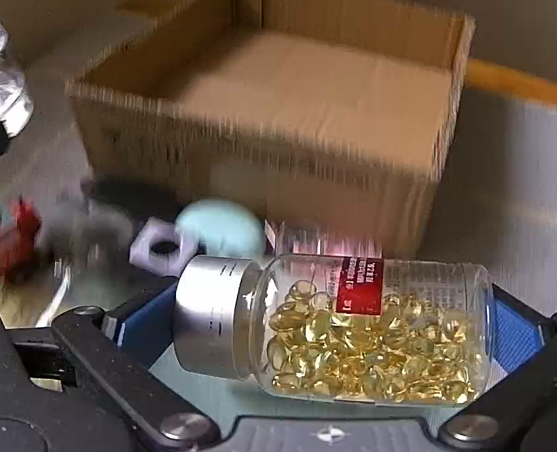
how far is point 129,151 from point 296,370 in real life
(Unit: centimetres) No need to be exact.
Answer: 25 cm.
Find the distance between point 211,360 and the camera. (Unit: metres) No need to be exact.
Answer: 0.12 m.
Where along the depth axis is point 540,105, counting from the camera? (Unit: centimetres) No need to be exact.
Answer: 43 cm.
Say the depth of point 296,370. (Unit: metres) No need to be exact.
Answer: 0.12 m.
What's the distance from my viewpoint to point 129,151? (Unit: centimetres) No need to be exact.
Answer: 32 cm.
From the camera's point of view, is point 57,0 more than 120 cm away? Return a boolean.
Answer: False
